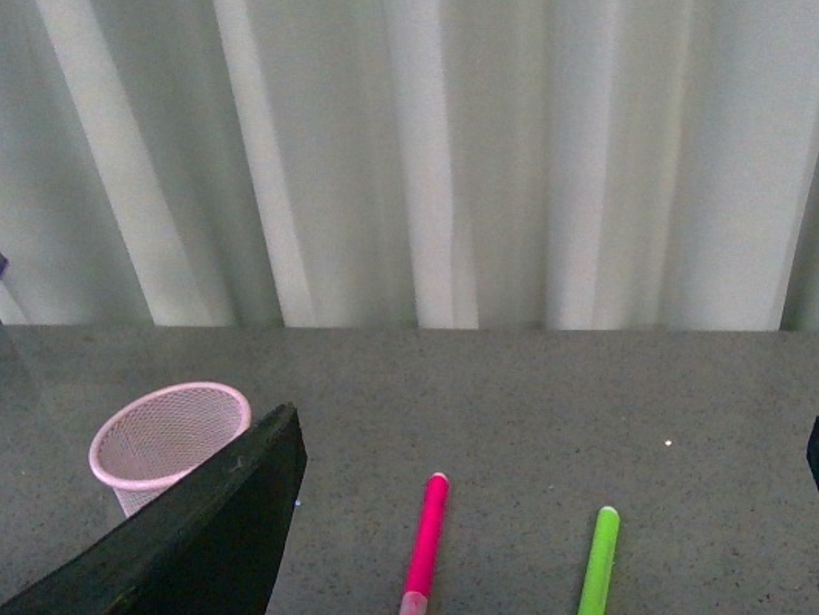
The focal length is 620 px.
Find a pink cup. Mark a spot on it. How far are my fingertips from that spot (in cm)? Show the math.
Where the fingertips would meet: pixel (543, 426), depth ≈ 10.0 cm
Pink cup: pixel (167, 437), depth ≈ 41.6 cm
Forward = object depth - fingertip depth = 41.6 - 10.0 = 31.6 cm
Right of the fingertips ≈ -23.0 cm
Down from the fingertips ≈ 7.9 cm
Total distance = sqrt(forward^2 + right^2 + down^2) = sqrt(31.6^2 + (-23.0)^2 + 7.9^2) = 39.9 cm
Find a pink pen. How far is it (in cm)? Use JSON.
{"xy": [421, 541], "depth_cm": 40.6}
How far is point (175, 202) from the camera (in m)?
0.60
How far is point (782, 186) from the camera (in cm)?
56.0
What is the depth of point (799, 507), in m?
0.44
